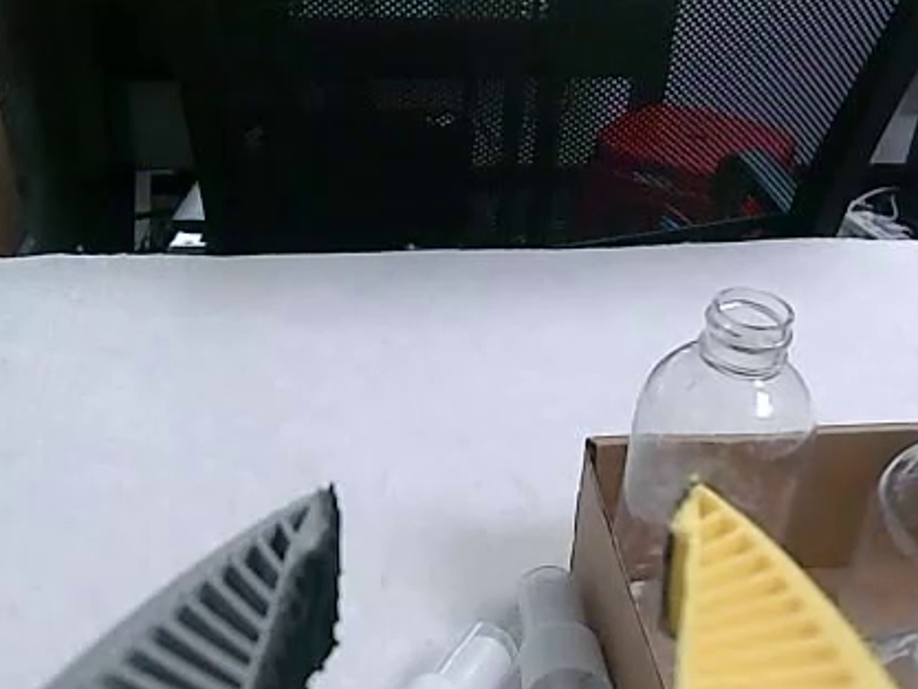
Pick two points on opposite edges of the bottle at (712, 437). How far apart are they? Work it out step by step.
Real size ~ 4.7 cm
Edges: (635, 422), (806, 457)
Size in the image = sqrt((806 - 635)**2 + (457 - 422)**2) = 175 px
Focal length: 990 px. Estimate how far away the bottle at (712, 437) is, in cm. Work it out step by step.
Depth = focal length * real size / size in the image = 990 * 4.7 / 175 = 26.6 cm
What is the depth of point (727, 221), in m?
0.836
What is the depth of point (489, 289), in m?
0.522
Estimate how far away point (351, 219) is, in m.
0.836
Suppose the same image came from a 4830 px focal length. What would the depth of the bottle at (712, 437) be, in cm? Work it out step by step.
Depth = focal length * real size / size in the image = 4830 * 4.7 / 175 = 129.7 cm
